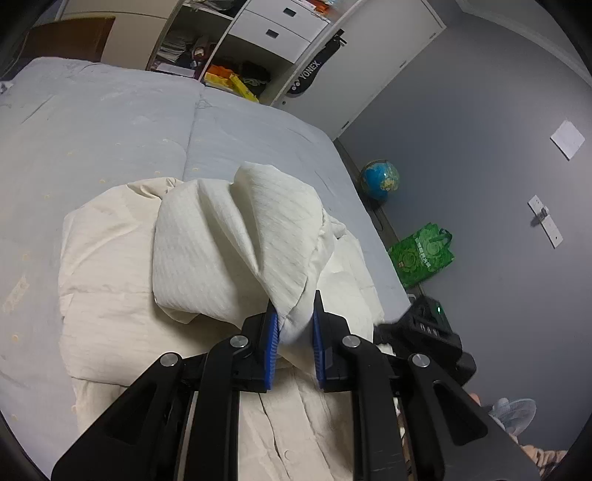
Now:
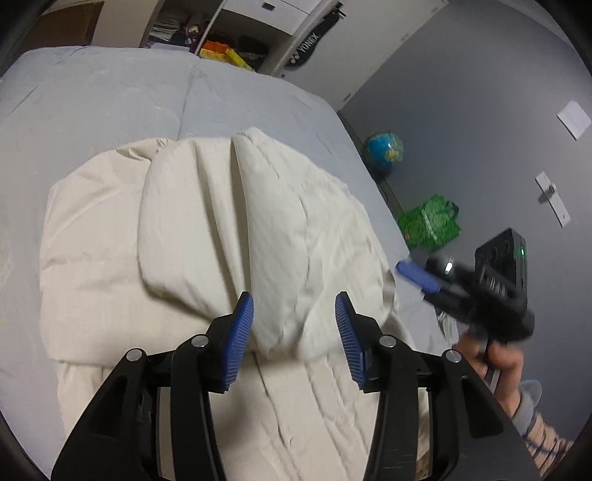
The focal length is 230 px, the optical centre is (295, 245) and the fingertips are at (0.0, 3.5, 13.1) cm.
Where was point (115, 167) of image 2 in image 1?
[128, 203]
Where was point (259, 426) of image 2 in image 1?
[258, 439]
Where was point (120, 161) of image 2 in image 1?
[133, 197]
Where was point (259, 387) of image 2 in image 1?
[258, 407]
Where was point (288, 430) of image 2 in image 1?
[283, 445]
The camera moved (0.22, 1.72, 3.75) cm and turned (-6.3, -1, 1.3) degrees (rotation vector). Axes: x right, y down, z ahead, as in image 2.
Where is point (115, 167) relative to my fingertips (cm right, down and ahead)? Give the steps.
Same point in image 1: (128, 203)
Lens distortion: too large to triangulate
Depth by eye ≈ 20.1 cm
Right of the camera ≈ -21.7 cm
Down from the camera ≈ -9.5 cm
From the fingertips = (right, down, depth) - fingertips = (-21.7, -9.5, 20.1) - (0.0, 3.5, 13.1) = (-21.7, -13.0, 7.0) cm
Between the fingers? no
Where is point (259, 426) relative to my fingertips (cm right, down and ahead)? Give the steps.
Same point in image 1: (258, 439)
Lens distortion: too large to triangulate
Depth by eye ≈ 20.0 cm
Right of the camera ≈ -4.0 cm
Down from the camera ≈ 20.6 cm
From the fingertips = (right, down, depth) - fingertips = (-4.0, 20.6, 20.0) - (0.0, 3.5, 13.1) = (-4.0, 17.1, 6.9) cm
Between the fingers? no
